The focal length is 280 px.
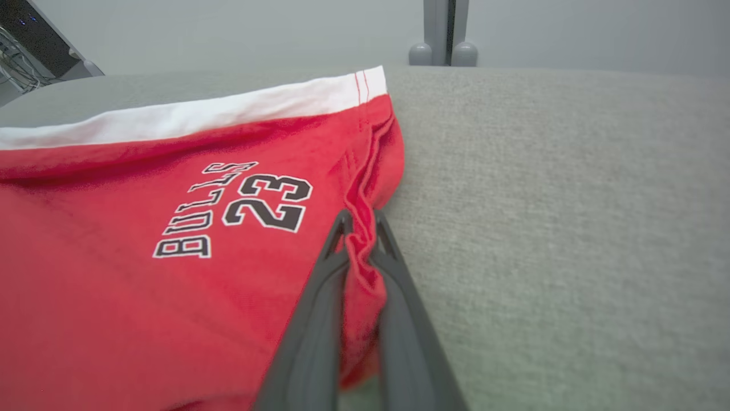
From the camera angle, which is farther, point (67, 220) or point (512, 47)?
point (512, 47)

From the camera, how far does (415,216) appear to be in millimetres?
124

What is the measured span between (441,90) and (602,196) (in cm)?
11.6

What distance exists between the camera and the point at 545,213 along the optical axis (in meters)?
0.12

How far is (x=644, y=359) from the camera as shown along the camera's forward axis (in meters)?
0.08

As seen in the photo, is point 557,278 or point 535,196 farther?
point 535,196

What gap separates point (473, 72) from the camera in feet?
0.68

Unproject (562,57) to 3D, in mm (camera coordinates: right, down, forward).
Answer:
(301, -219, 413)

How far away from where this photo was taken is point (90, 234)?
0.13m

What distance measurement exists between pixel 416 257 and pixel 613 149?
0.11m

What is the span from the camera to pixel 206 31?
23.42 inches

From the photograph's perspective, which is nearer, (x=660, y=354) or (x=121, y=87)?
(x=660, y=354)

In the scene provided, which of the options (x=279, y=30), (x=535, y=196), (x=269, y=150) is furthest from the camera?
(x=279, y=30)

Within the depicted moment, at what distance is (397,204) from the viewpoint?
0.13 meters

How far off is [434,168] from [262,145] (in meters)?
0.10

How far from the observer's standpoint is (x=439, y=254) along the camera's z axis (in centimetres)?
11.1

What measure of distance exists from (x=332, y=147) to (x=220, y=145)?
0.225 ft

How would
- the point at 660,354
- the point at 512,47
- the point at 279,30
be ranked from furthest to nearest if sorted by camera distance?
1. the point at 279,30
2. the point at 512,47
3. the point at 660,354

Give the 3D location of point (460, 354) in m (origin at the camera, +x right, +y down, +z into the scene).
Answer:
(0.031, 0.049, 0.089)

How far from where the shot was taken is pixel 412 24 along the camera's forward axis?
1.471 ft

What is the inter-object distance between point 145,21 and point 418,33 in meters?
0.64

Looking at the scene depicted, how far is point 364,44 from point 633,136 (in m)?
0.46

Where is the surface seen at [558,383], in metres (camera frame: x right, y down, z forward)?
(0.058, 0.054, 0.080)
